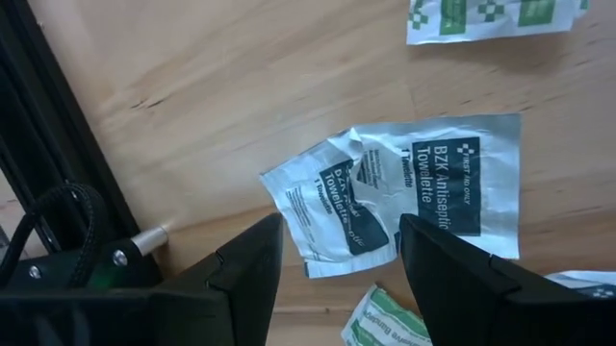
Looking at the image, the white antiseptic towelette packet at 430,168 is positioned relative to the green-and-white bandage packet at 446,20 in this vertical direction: down.
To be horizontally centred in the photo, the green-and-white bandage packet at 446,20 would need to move left.
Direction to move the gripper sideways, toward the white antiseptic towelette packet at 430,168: right.
